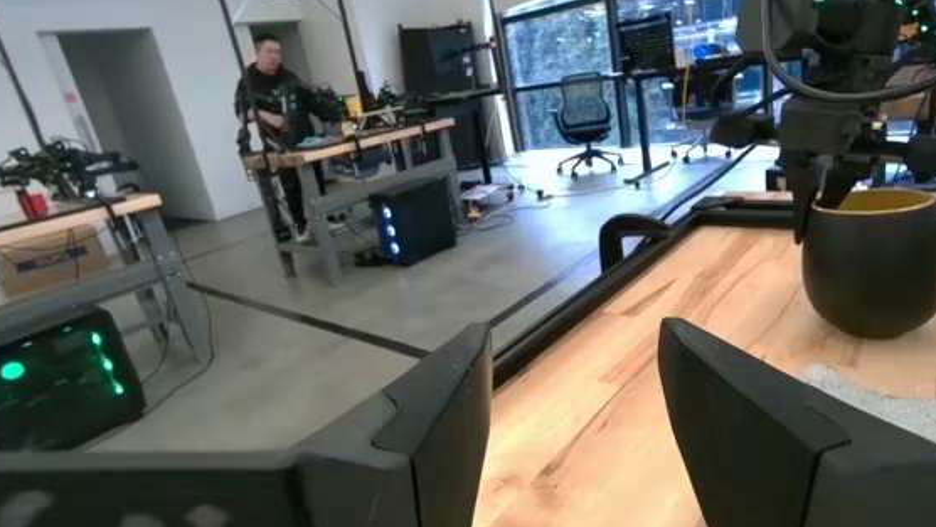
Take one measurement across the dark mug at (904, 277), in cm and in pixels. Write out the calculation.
Physical size ≈ 12.2 cm
Edge pixels: (904, 191), (904, 332)
Size in pixels = 332 - 191 = 141 px
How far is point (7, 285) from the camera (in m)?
2.170
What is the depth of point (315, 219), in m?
2.958
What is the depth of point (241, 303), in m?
2.945
